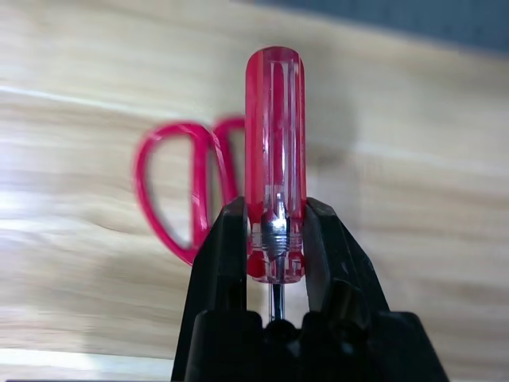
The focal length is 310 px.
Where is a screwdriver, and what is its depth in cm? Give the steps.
Location: (274, 160)
Edge pixels: (245, 182), (305, 182)
Span in pixels = 305 - 245 = 60 px
Physical span ≈ 2.4 cm
Distance = focal length × physical span / span in pixels = 310 × 2.4 / 60 = 12.4 cm
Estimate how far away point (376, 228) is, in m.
0.194
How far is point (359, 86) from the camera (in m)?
0.216
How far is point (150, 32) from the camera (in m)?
0.203
